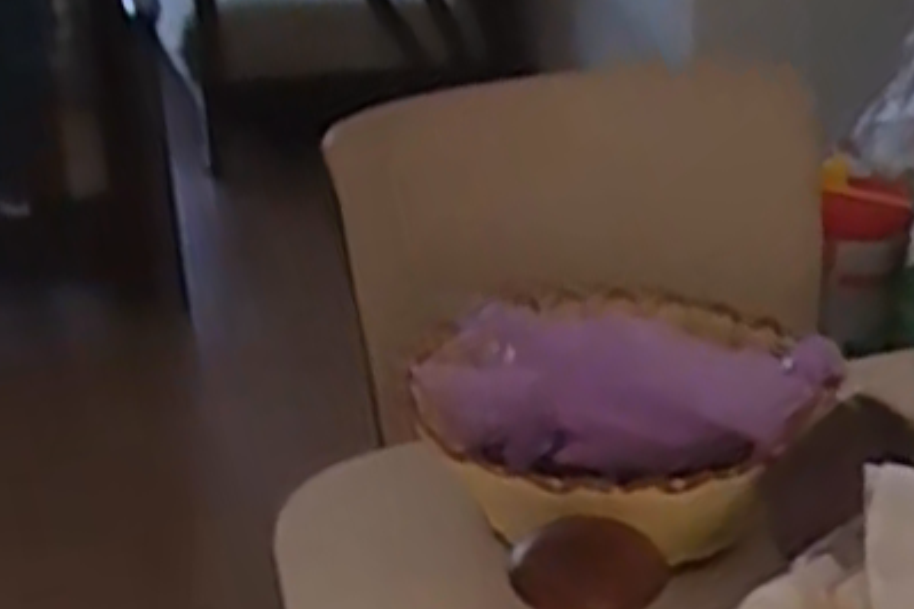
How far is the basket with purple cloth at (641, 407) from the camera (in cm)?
74.4
